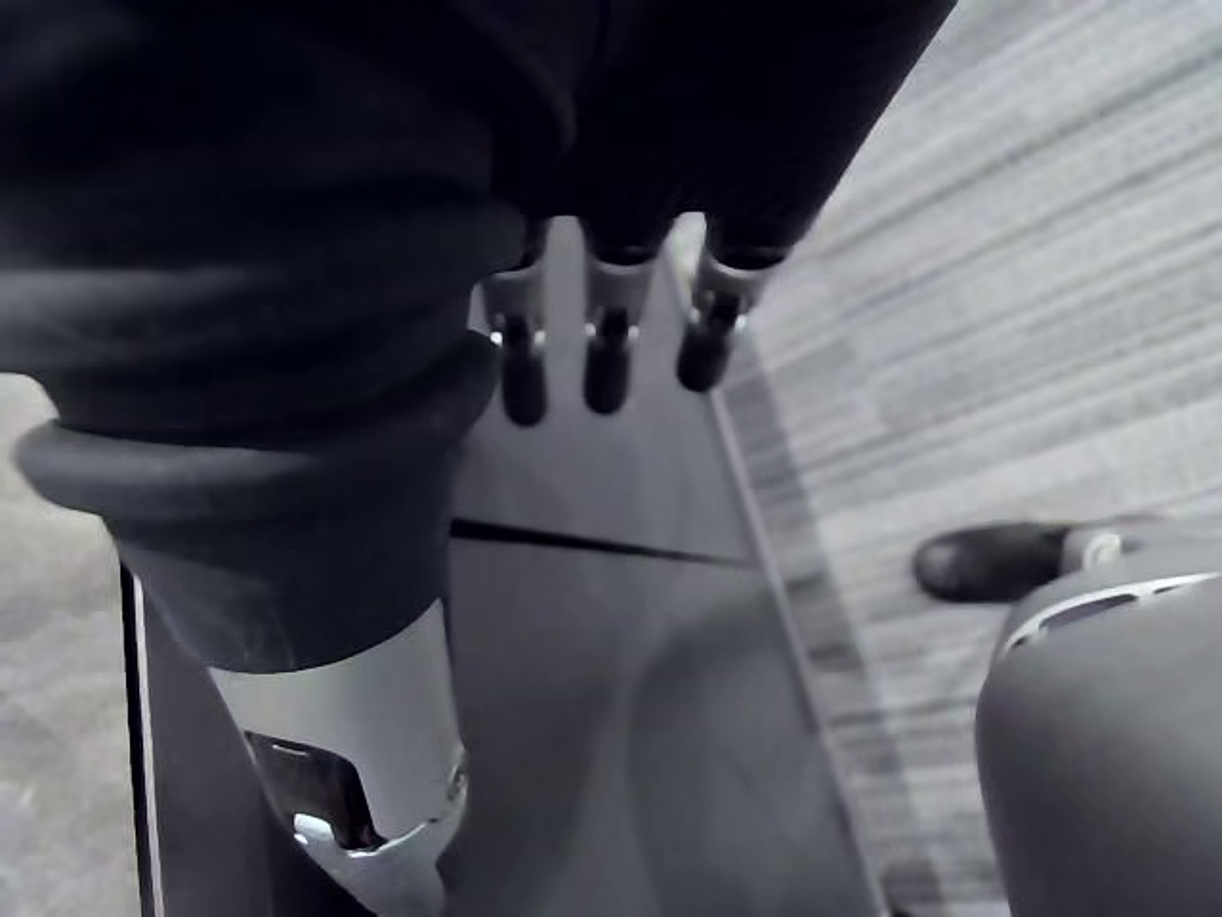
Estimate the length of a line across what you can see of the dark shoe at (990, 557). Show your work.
Real span: about 6.4 cm
Edges: (989, 526), (993, 600)
Span in pixels = sqrt((993 - 989)^2 + (600 - 526)^2) = 74 px
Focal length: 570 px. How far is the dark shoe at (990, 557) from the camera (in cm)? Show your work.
Distance from the camera = focal length * real span / span in pixels = 570 * 6.4 / 74 = 49.3 cm
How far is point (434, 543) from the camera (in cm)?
7.8
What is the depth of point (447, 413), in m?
0.063
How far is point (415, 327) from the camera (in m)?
0.057
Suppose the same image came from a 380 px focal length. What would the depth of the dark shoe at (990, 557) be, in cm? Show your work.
Distance from the camera = focal length * real span / span in pixels = 380 * 6.4 / 74 = 32.9 cm
